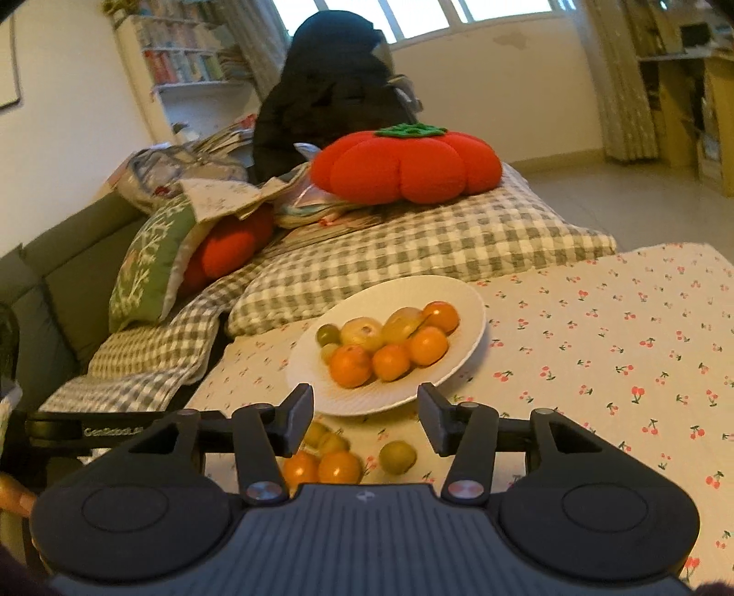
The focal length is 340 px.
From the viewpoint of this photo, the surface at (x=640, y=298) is 28 centimetres away.
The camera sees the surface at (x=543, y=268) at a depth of 40 centimetres.
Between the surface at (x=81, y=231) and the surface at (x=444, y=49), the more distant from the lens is the surface at (x=444, y=49).
